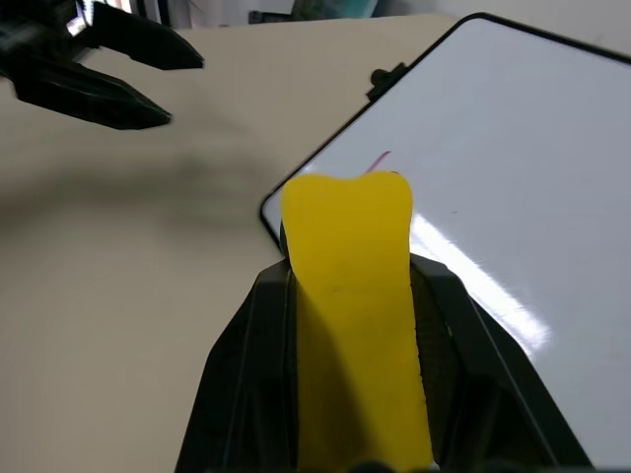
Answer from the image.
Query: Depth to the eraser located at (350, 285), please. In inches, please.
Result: 3.3 inches.
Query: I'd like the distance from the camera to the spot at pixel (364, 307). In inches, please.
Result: 3.2 inches.
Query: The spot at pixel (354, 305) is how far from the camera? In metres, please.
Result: 0.082 metres.
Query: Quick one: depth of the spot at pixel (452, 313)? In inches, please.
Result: 2.7 inches.
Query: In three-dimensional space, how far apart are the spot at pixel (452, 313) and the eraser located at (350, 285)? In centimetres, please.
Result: 2.3 centimetres.
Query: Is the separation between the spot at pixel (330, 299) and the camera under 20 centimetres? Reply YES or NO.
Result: YES.
